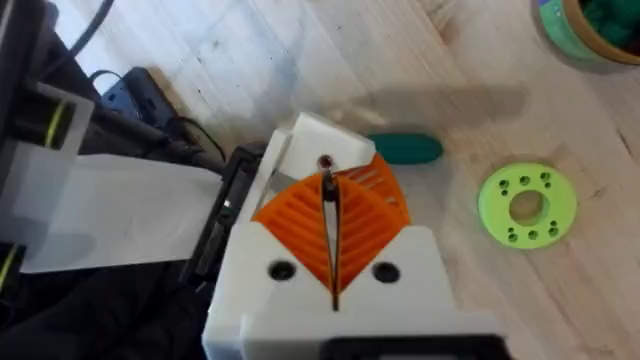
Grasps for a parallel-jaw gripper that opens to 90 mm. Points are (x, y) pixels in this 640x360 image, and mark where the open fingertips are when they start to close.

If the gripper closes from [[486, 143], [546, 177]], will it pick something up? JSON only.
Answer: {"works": false, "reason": "finger_hits_object"}

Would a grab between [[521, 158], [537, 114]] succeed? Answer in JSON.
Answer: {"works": false, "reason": "finger_hits_object"}

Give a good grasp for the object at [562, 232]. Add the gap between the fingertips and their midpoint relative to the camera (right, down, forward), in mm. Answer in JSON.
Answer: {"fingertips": [[520, 204], [568, 236]], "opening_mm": 58, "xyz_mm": [227, 47, 377]}

